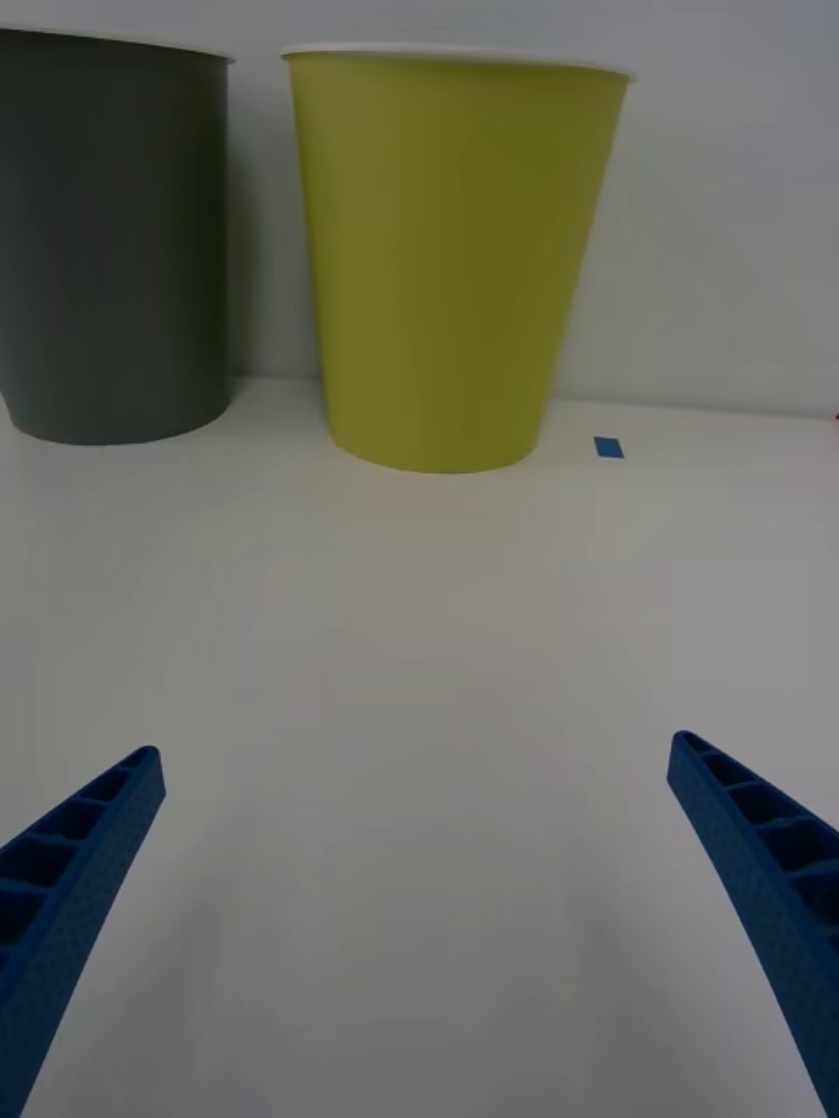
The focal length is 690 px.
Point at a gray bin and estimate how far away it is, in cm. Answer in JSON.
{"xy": [114, 245], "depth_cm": 40.5}
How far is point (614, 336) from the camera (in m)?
0.574
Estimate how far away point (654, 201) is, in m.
0.514
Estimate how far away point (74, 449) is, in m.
0.462
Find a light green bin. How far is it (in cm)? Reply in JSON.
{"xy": [446, 264], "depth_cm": 37.6}
